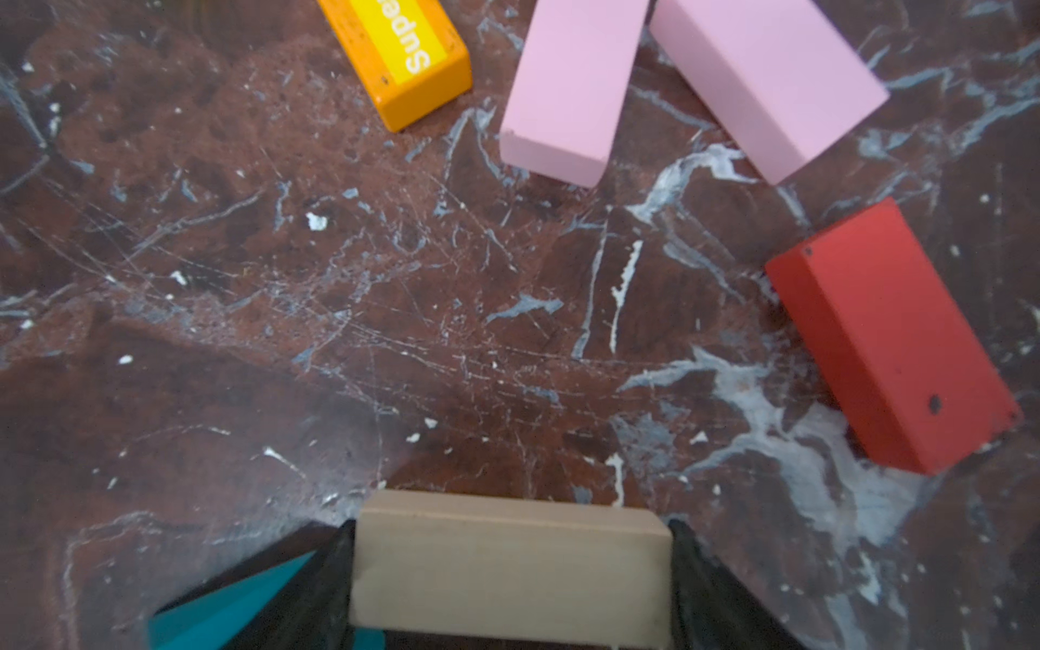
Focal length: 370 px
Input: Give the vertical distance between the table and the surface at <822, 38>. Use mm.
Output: 15mm
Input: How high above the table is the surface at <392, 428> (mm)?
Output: 0mm
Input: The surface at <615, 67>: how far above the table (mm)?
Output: 15mm
